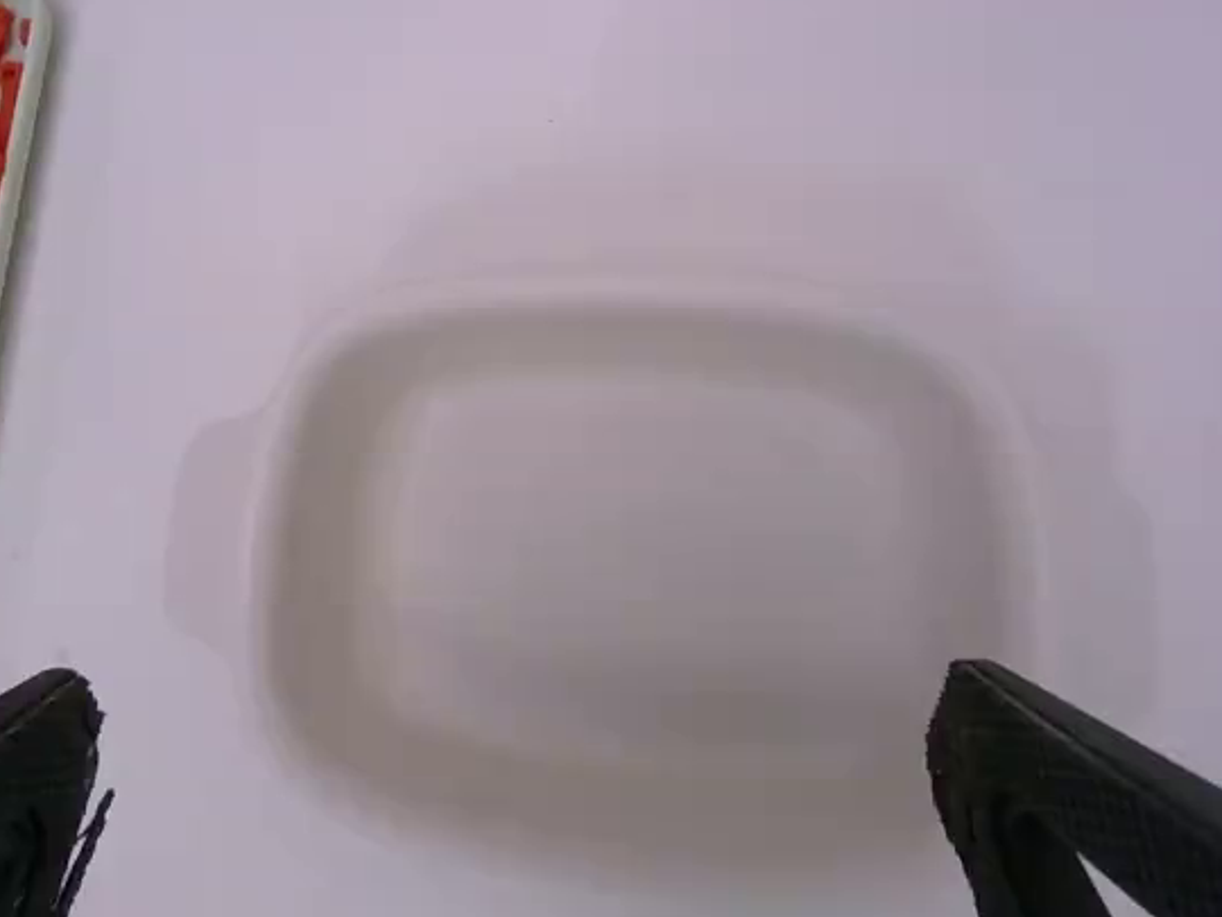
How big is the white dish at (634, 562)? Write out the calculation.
Physical size ≈ 18.7 cm
Opposite edges: (265, 516), (1023, 614)
Apparent size = √((1023 - 265)² + (614 - 516)²) = 764 px
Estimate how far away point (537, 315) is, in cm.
24.3
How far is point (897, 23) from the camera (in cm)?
27.5
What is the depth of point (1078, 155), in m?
0.258
